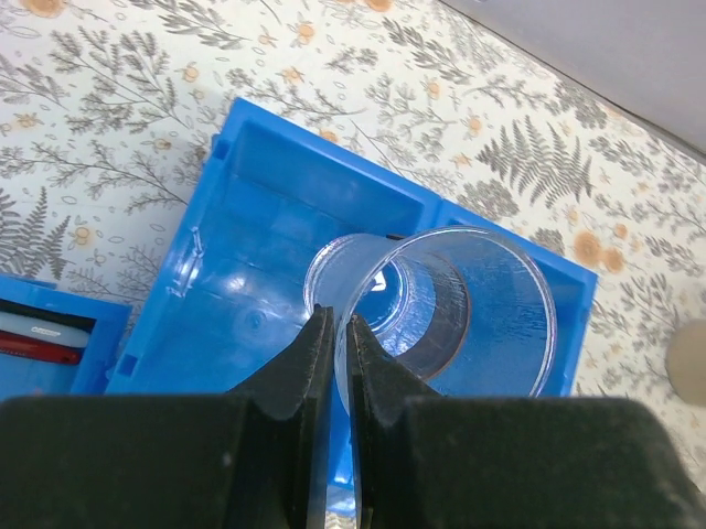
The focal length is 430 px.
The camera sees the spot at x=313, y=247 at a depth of fifteen inches.
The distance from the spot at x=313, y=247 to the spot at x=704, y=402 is nineteen inches.
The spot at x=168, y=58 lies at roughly fourteen inches from the camera.
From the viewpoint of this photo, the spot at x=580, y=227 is nineteen inches away.
